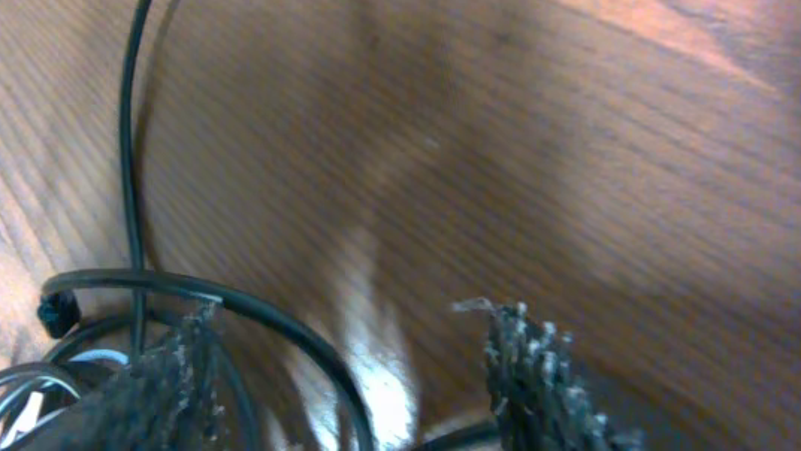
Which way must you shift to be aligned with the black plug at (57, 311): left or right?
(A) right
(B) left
(B) left
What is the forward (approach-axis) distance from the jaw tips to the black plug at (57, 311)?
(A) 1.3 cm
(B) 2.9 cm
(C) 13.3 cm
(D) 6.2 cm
(D) 6.2 cm
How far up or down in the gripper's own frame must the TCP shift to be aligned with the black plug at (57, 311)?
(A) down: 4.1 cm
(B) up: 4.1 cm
(A) down: 4.1 cm
